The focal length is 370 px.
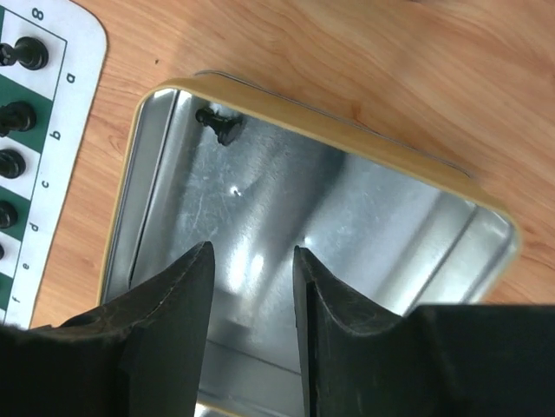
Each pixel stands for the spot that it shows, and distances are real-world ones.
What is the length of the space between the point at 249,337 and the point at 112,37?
213 millimetres

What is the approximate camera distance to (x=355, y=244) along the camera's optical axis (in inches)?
9.24

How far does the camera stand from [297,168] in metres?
0.218

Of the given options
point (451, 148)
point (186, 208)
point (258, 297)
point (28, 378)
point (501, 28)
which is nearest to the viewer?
point (28, 378)

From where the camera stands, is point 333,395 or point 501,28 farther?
point 501,28

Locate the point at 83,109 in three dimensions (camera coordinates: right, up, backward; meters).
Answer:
(-0.116, 0.059, -0.217)

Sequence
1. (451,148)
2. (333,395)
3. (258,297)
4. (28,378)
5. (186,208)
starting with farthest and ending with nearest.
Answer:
(258,297)
(186,208)
(451,148)
(333,395)
(28,378)

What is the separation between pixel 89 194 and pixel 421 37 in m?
0.217

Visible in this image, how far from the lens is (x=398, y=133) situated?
0.207 metres

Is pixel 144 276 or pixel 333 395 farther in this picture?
pixel 144 276

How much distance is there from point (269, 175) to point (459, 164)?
0.108 metres

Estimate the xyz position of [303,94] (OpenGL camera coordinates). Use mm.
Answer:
(14, 62, -203)

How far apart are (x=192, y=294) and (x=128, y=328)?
0.133 feet

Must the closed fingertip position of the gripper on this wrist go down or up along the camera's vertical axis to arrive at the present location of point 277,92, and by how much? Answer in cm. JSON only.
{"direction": "up", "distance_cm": 8.1}

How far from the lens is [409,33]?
0.187 metres

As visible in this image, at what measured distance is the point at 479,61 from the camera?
18.9cm

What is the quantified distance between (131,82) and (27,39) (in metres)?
0.059

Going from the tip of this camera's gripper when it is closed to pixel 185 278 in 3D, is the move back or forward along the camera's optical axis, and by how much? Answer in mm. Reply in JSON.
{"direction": "back", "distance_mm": 47}

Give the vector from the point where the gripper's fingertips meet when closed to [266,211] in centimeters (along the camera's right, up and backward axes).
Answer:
(0.3, 1.5, -8.2)

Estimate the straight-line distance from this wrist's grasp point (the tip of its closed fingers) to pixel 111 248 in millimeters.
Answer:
94

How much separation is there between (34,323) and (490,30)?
369 millimetres

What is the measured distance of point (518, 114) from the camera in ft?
0.647

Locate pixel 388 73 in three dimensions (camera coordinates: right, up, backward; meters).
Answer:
(0.058, 0.070, -0.195)

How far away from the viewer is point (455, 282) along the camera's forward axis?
0.716 ft

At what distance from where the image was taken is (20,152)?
23.3cm

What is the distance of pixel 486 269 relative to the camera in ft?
0.607

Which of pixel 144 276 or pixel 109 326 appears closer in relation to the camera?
pixel 109 326
